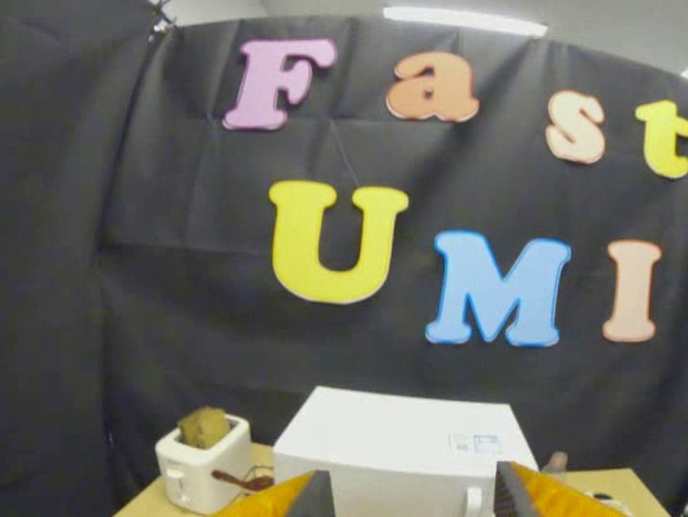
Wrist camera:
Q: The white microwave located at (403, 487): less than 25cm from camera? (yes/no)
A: no
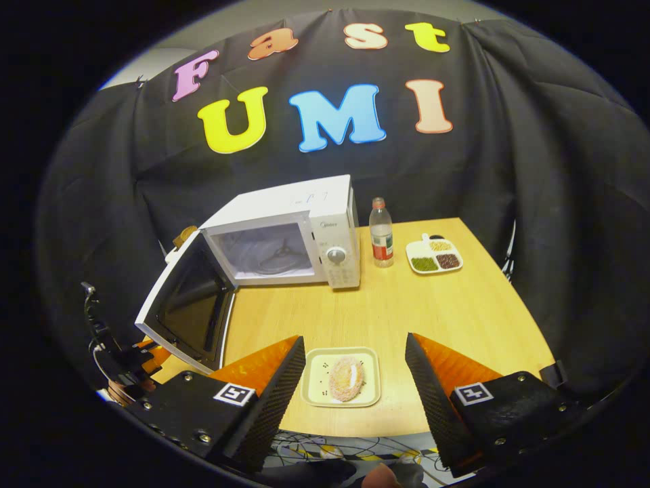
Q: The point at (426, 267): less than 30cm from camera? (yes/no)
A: no
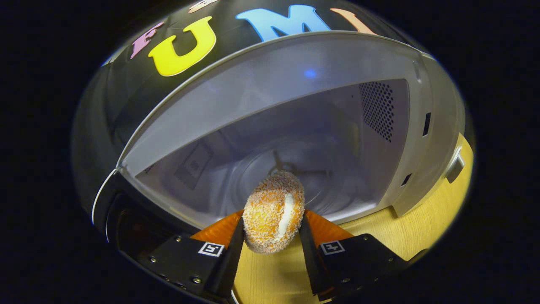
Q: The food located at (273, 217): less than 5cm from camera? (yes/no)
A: no
